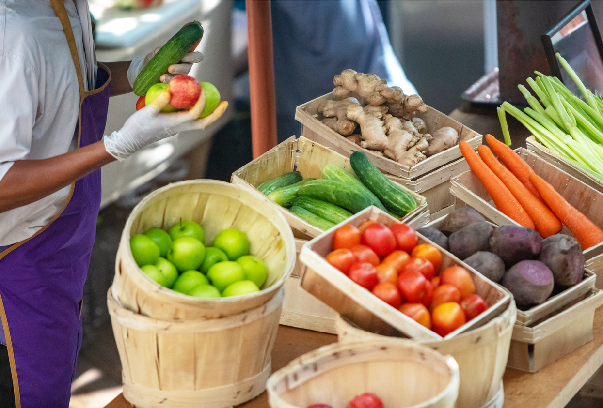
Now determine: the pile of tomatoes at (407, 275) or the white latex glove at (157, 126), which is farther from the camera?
the white latex glove
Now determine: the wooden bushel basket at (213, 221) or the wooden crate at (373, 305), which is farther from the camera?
the wooden bushel basket
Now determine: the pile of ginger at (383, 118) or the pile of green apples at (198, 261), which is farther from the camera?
the pile of ginger
